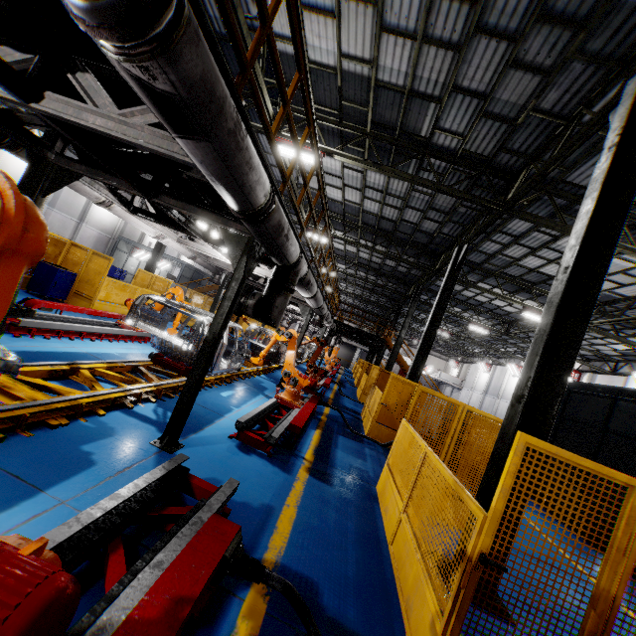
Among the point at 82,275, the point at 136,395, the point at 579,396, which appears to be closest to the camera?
the point at 136,395

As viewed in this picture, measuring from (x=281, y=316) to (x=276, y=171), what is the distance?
12.2 m

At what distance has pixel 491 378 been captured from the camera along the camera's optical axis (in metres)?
40.2

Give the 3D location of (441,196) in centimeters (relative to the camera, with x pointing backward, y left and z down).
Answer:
(-1212, -472, -464)

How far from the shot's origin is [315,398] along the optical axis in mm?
9875

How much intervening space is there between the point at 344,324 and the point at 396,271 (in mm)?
5509

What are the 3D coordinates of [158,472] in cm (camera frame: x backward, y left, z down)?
(-336, 168, 163)

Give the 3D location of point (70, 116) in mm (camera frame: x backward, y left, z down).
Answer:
(-3148, 2455, -1992)

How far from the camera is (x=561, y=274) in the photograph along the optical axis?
15.5ft

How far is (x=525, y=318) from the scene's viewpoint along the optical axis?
71.4ft

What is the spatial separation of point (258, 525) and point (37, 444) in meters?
2.70

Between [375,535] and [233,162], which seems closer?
[233,162]

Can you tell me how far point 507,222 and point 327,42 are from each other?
861cm

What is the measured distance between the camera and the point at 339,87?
8.96 meters

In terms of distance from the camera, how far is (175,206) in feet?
16.9

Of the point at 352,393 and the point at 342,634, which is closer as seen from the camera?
the point at 342,634

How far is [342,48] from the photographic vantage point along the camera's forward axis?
784 cm

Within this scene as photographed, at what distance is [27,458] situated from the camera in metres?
3.35

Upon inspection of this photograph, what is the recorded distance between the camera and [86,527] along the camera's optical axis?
2510 mm

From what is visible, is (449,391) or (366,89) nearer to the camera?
(366,89)

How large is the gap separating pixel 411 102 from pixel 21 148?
8644 mm

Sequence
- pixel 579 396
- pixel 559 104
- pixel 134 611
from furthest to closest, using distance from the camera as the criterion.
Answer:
pixel 579 396
pixel 559 104
pixel 134 611

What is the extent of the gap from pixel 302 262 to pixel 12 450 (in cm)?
446
